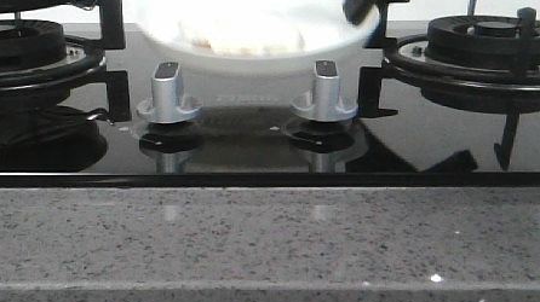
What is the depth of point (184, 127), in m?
0.365
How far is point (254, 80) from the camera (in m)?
0.815
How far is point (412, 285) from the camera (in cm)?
23.1
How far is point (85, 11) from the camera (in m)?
0.787
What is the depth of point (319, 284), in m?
0.231
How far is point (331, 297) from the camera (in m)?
0.232
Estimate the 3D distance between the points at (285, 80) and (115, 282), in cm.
61.8
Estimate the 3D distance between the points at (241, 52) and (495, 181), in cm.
17.1
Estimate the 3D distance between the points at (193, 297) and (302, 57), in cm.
20.8
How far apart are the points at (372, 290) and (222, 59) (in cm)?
20.8
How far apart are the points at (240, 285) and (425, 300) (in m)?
0.073
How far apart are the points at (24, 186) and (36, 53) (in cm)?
21.7
